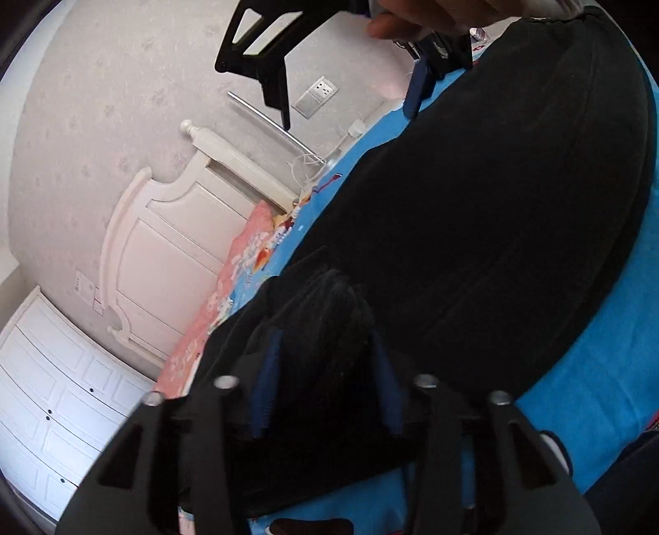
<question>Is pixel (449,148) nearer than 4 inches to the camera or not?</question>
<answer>Nope.</answer>
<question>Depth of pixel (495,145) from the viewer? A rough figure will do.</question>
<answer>Roughly 6 inches.</answer>
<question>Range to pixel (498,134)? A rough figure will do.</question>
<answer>Roughly 6 inches from the viewpoint.</answer>
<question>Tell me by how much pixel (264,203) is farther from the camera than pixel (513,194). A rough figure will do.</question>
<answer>32 inches, approximately.</answer>
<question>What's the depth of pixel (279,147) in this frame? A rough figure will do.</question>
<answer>About 35 inches.</answer>
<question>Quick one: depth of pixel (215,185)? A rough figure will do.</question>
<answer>I'd estimate 35 inches.</answer>
